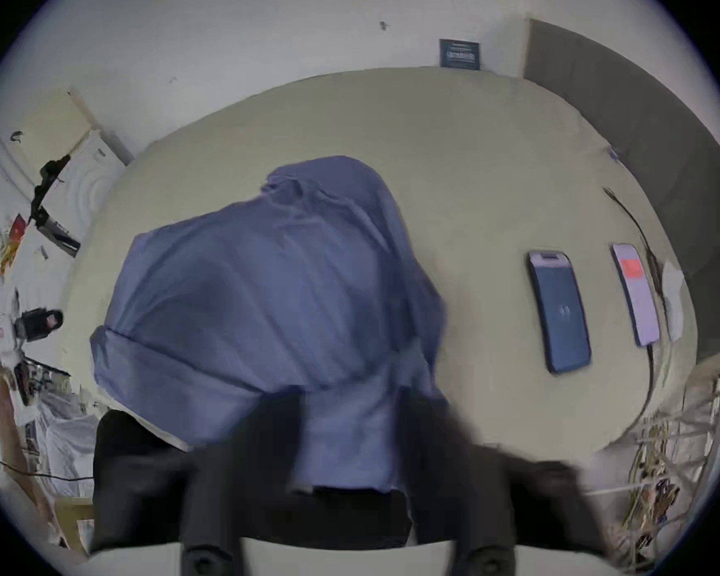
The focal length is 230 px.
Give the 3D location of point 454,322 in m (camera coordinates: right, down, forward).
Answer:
(0.102, 0.037, 0.237)

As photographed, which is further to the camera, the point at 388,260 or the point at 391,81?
the point at 391,81

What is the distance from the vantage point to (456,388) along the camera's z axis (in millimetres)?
211

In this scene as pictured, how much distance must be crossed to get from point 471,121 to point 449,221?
0.30 meters

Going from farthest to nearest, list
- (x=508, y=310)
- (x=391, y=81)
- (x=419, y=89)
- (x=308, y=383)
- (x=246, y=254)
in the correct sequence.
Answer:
(x=391, y=81)
(x=419, y=89)
(x=246, y=254)
(x=508, y=310)
(x=308, y=383)

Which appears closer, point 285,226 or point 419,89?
point 285,226

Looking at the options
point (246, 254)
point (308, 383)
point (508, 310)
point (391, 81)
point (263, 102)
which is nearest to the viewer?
point (308, 383)

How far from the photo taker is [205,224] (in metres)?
0.31

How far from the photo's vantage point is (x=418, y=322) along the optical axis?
217mm

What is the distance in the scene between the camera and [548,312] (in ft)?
0.71

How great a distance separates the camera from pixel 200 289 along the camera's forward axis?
0.26 m

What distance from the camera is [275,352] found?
8.76 inches

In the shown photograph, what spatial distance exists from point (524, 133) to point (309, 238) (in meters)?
0.48

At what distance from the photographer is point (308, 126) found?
0.44 metres

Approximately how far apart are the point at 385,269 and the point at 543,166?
1.191 ft

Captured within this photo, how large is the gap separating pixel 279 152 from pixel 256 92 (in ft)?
2.46

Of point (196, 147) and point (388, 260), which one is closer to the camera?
point (388, 260)

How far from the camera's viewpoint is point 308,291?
24.5 centimetres

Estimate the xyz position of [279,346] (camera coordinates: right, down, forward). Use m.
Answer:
(-0.082, 0.060, 0.225)

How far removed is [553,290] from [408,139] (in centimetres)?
34.0

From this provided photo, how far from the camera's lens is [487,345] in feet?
0.73

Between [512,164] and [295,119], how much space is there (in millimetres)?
495

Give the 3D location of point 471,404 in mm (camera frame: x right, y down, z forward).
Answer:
(113, 117, 202)
